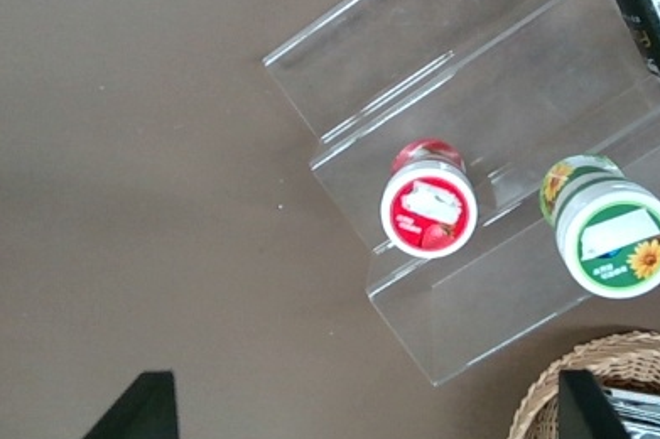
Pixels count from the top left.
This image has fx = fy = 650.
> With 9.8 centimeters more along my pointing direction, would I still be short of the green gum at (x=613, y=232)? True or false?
True
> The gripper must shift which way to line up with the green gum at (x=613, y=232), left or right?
right
